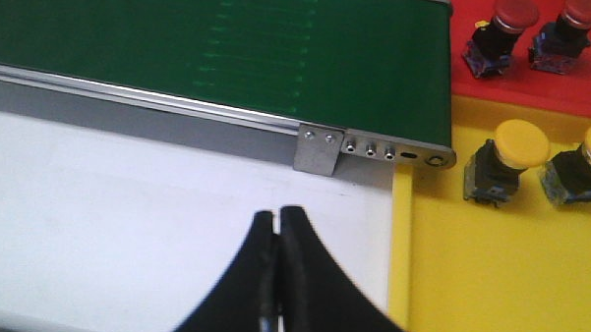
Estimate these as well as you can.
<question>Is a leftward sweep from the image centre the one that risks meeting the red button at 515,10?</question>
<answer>no</answer>
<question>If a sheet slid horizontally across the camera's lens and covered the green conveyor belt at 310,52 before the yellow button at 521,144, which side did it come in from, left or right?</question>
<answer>left</answer>
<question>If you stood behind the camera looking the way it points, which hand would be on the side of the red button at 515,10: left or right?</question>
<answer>right</answer>
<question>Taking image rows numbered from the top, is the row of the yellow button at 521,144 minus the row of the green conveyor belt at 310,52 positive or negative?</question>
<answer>positive</answer>
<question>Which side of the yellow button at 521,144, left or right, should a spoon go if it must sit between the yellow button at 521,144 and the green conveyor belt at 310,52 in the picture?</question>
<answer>left</answer>
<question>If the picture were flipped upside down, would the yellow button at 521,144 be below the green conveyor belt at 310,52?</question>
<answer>no</answer>
